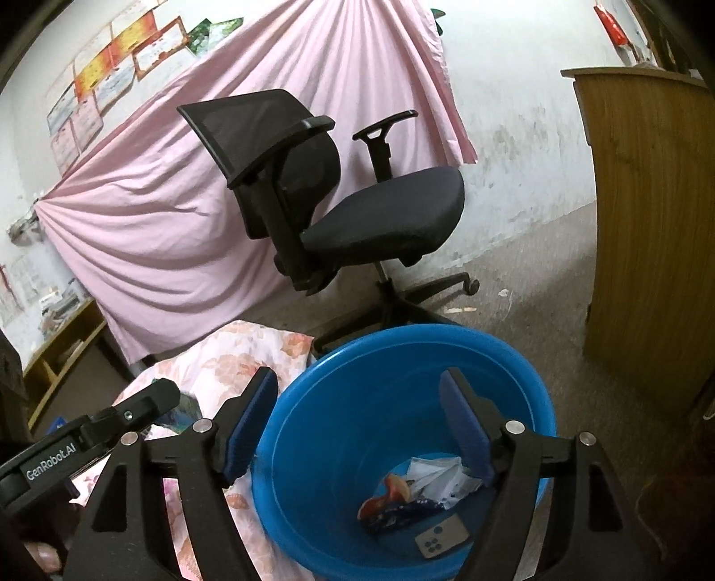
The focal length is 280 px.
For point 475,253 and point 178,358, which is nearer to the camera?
point 178,358

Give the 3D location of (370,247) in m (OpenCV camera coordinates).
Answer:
(0.028, -0.084, 0.457)

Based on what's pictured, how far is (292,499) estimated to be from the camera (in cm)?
20.3

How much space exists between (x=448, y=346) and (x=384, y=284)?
53.2 cm

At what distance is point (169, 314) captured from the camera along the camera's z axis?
1.00 metres

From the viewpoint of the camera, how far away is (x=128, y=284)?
2.989ft

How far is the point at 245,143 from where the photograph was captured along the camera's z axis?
1.826 feet

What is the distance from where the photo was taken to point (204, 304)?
102.2 centimetres

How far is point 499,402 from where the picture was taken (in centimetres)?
22.5

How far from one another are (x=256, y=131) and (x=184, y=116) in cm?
20.4

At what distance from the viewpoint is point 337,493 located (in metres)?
0.28

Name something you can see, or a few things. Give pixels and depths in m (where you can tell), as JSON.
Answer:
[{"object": "black office chair", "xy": [387, 216], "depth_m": 0.497}, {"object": "blue plastic basin", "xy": [339, 371], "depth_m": 0.310}, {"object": "brown wooden cabinet", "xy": [647, 250]}]

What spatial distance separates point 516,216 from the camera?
1134mm

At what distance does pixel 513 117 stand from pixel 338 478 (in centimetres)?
142.9

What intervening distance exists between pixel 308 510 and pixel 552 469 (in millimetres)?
245

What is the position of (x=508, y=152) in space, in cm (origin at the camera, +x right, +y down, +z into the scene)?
(70.4, -66.4, 97.8)

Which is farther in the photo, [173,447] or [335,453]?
[335,453]

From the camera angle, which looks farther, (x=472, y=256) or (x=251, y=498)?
(x=472, y=256)
